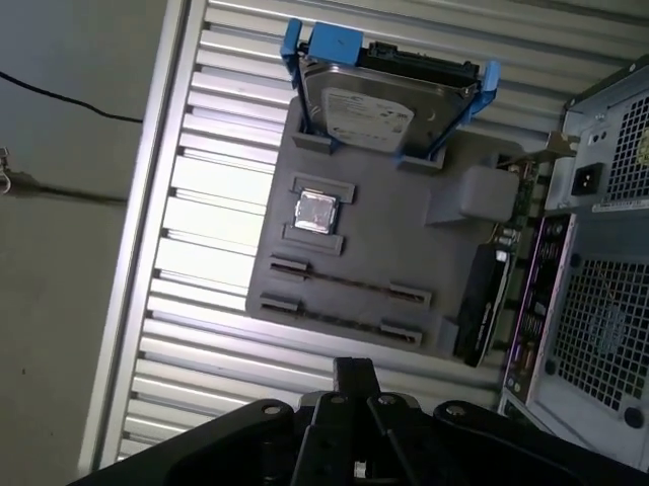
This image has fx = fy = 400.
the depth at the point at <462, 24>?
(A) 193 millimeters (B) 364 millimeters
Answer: (B) 364 millimeters
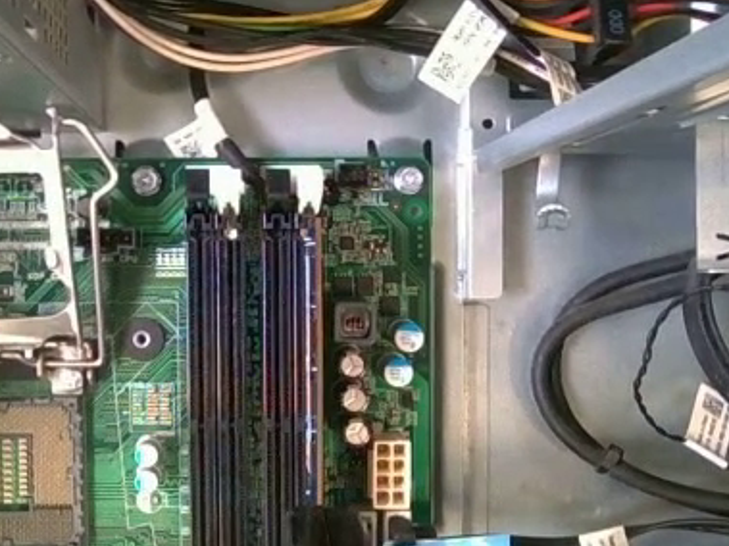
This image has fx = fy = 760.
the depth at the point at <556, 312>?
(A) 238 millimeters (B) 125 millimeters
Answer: (A) 238 millimeters
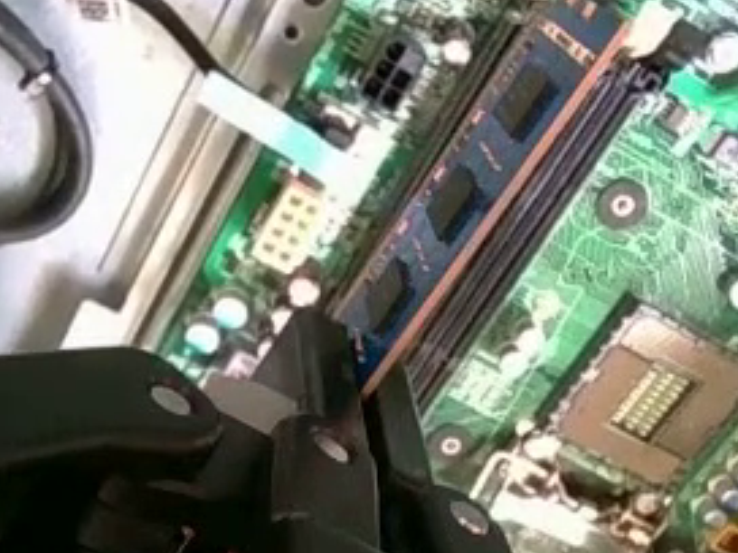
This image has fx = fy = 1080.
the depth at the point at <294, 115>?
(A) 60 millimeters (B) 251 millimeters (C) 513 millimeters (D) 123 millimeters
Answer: (B) 251 millimeters
